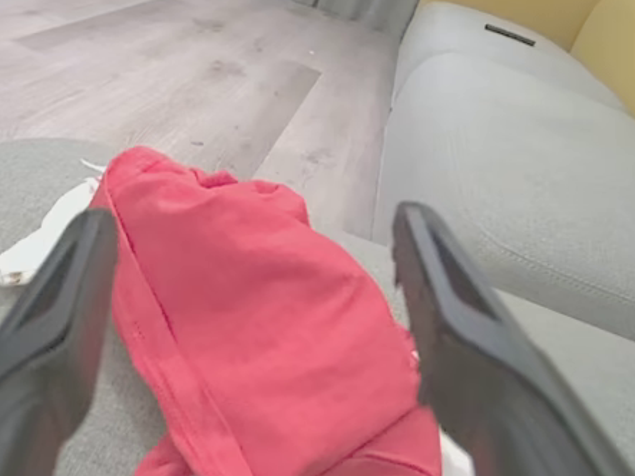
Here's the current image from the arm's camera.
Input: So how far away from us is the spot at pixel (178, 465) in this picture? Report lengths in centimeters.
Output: roughly 26.7 cm
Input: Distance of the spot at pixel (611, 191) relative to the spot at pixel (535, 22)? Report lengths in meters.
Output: roughly 2.146 m
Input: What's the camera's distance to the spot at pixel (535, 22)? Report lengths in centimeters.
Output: roughly 285.8 cm
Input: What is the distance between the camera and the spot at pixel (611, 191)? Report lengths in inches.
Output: roughly 36.9 in
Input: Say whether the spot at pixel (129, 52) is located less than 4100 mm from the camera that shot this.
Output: yes
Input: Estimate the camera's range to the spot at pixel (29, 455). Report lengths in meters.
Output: roughly 0.072 m
